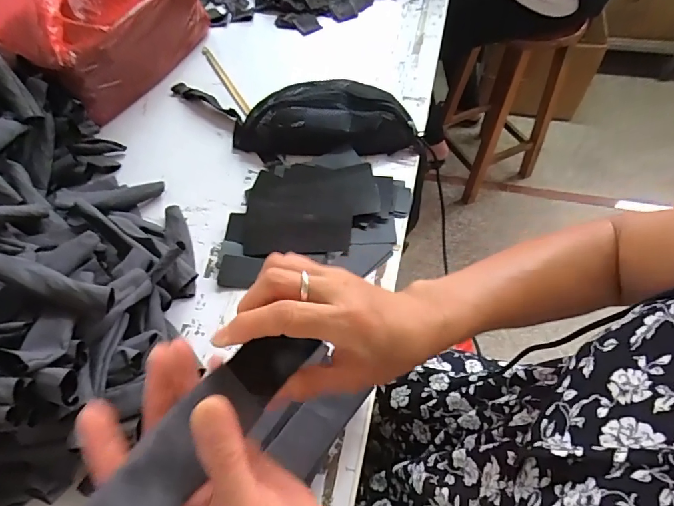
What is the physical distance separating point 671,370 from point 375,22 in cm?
89.9

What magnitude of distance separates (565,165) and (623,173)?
25.8cm

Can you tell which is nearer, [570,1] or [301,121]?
[301,121]

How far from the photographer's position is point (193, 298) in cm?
57.9

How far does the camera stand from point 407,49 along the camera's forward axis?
0.869 metres

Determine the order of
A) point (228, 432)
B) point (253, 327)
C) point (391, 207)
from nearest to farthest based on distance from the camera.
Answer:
point (228, 432) → point (253, 327) → point (391, 207)

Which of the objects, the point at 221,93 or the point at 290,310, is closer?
the point at 290,310

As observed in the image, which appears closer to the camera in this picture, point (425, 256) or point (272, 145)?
point (272, 145)

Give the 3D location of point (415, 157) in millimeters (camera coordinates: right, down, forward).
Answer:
(124, -155, 700)

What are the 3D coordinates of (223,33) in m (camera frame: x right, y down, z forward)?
(-0.256, -0.494, 0.943)

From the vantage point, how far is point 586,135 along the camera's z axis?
1.789m

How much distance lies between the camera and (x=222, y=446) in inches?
8.62

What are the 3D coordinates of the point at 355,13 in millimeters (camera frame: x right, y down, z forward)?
(38, -527, 935)

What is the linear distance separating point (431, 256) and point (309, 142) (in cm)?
92.9

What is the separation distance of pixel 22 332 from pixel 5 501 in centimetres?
18.5

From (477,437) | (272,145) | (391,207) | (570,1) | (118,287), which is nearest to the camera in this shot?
(477,437)

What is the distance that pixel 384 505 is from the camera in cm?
50.7

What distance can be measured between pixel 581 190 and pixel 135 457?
1970 millimetres

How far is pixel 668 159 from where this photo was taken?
183.0 cm

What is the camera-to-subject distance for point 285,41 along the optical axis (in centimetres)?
94.3

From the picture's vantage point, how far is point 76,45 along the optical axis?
2.180 ft

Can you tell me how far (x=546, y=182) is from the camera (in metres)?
1.721

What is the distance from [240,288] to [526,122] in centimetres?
170.5
